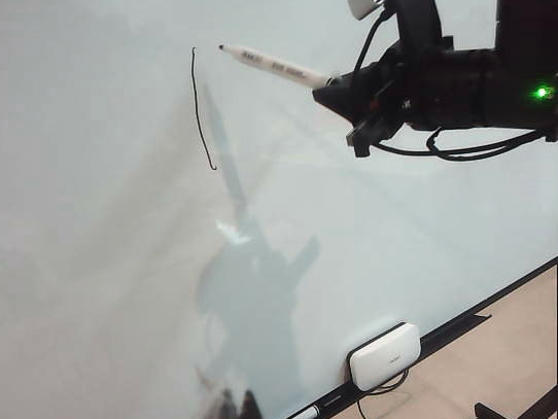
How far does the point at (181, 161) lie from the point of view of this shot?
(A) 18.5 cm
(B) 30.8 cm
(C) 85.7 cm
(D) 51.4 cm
D

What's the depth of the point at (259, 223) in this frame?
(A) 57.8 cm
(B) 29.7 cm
A

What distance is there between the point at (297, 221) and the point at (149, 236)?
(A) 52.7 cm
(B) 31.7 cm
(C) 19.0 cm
C

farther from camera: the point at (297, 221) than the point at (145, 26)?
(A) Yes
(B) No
A

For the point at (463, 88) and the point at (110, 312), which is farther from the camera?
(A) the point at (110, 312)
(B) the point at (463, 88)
A

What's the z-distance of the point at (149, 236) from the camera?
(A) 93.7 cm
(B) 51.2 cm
B

